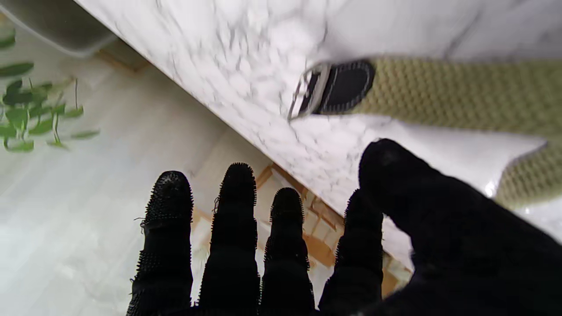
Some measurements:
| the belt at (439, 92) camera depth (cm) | 12 |
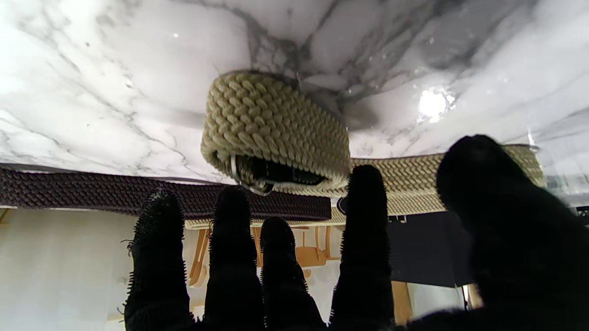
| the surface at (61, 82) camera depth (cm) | 10 |
